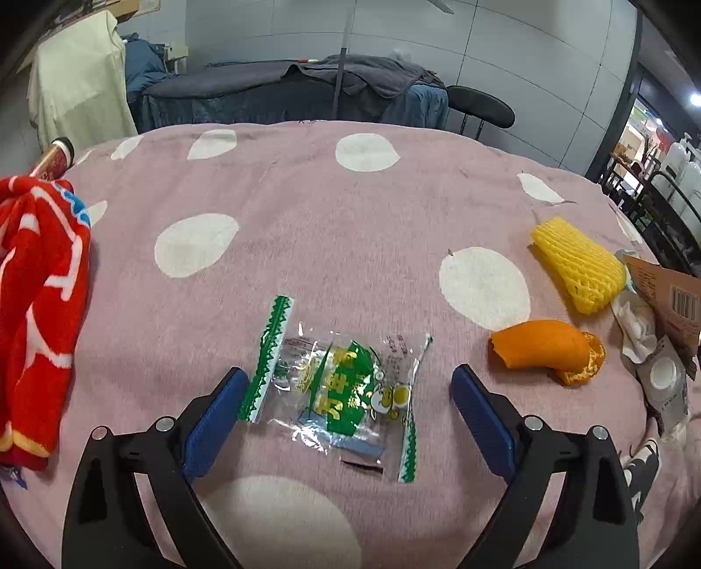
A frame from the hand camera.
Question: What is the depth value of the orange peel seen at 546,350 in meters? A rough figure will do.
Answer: 0.11

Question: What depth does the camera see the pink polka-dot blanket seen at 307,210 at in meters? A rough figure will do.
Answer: 0.19

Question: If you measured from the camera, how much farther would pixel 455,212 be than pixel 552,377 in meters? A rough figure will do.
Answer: 0.08

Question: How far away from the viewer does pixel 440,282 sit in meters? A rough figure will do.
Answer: 0.16

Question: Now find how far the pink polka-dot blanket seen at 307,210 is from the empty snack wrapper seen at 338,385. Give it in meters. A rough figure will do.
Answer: 0.13

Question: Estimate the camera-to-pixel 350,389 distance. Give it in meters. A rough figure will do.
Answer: 0.11

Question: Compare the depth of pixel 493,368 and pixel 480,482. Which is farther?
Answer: pixel 493,368

